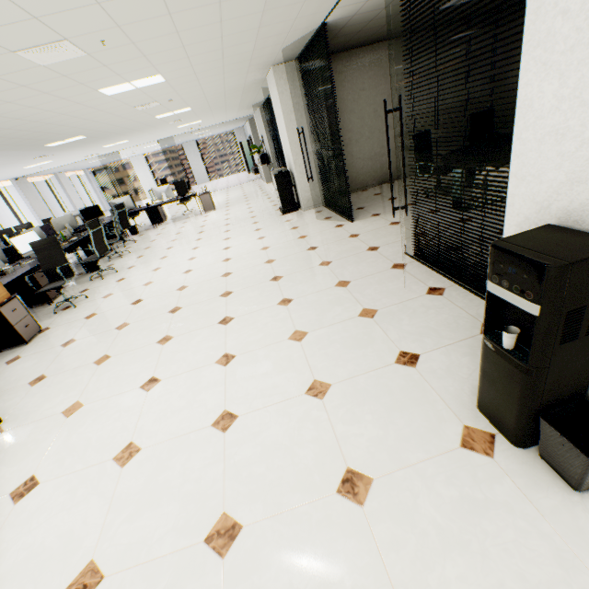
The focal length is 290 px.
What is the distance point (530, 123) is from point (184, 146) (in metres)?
25.0

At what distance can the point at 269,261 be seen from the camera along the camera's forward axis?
16.2 ft

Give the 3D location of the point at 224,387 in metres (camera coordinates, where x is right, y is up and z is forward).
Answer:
(-0.61, -0.81, 2.56)

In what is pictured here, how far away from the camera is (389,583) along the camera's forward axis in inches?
49.8

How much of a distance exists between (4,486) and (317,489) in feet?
7.84

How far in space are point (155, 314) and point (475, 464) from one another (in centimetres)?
399

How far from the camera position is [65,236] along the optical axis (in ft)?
25.5

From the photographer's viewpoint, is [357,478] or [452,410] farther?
[452,410]

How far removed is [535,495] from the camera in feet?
4.61

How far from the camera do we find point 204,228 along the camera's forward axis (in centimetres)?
843

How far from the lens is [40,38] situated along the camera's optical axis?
8.70 feet

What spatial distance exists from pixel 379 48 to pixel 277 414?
8.06 m

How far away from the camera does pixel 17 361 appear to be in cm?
396

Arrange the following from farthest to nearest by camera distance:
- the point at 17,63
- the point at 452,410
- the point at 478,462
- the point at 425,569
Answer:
the point at 17,63, the point at 452,410, the point at 478,462, the point at 425,569

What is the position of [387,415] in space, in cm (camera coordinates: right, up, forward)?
(62, -80, 196)

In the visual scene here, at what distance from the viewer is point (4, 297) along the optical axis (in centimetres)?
417

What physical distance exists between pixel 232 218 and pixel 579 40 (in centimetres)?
829

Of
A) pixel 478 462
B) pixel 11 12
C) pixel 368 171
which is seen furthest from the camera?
pixel 368 171

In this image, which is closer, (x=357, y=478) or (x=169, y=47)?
(x=357, y=478)

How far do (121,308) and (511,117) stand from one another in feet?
34.1

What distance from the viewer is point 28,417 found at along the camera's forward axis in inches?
112

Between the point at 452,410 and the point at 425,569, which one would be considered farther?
the point at 452,410

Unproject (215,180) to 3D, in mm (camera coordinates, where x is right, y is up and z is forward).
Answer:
(-6028, 8708, 22562)
